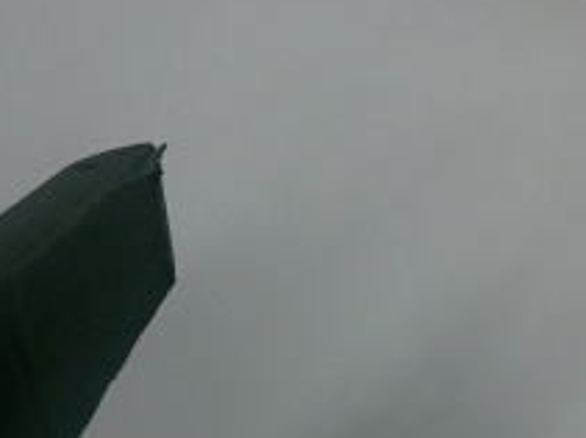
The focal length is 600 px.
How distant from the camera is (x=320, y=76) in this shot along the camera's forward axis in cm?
24.6

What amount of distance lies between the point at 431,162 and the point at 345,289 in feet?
0.205

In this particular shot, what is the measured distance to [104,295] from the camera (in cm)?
7.9

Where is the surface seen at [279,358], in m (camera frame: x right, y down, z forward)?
(-0.003, 0.041, 0.182)

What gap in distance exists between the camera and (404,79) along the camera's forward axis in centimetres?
24.5

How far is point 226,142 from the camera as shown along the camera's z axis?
0.745ft

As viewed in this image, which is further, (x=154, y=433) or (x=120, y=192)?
(x=154, y=433)

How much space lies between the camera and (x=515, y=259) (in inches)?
7.80

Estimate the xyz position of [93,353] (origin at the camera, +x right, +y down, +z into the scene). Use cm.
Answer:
(-2.3, 1.6, 7.8)

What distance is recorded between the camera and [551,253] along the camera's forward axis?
0.199 meters

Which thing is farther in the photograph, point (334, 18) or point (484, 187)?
point (334, 18)

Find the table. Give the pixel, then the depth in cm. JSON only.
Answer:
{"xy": [395, 37], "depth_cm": 25.9}

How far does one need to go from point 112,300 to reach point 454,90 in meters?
0.194

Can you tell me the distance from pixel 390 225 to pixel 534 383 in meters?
0.070

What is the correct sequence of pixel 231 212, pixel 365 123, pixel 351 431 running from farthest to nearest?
pixel 365 123
pixel 231 212
pixel 351 431

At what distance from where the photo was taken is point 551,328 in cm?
18.4

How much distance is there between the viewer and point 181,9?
268 millimetres

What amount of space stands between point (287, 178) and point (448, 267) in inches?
2.56
